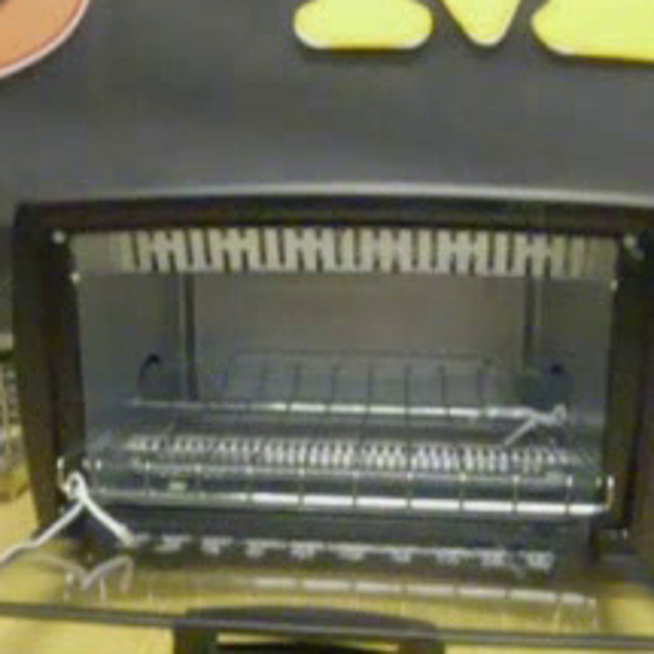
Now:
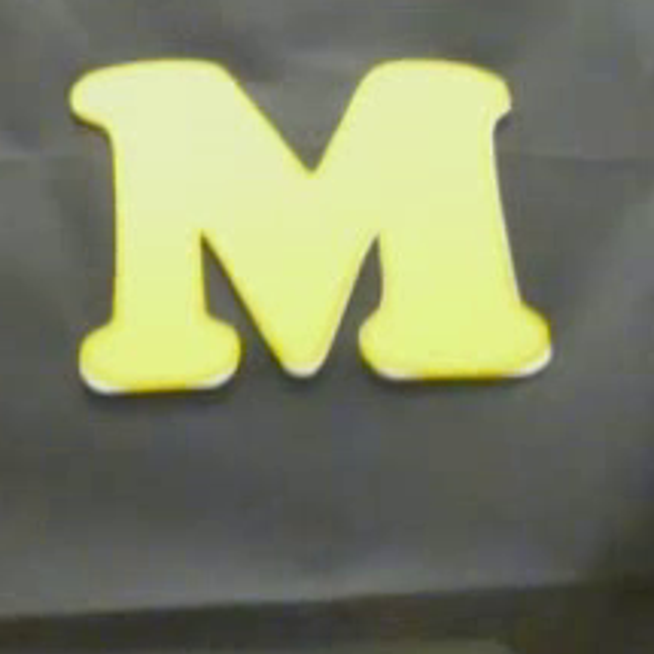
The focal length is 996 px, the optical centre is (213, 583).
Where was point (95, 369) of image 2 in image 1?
[308, 29]
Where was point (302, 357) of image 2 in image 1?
[485, 31]
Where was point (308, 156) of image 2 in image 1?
out of view
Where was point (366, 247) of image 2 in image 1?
out of view
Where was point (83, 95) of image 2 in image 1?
out of view
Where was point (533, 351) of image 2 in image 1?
out of view
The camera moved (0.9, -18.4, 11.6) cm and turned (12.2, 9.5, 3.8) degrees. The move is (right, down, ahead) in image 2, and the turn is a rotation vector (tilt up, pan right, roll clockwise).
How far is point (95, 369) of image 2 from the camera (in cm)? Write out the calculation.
In image 1: (308, 29)
Lens distortion: too large to triangulate
Depth by eye ≈ 67.1 cm
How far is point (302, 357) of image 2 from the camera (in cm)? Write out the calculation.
In image 1: (485, 31)
Lens distortion: too large to triangulate
Depth by eye ≈ 67.6 cm
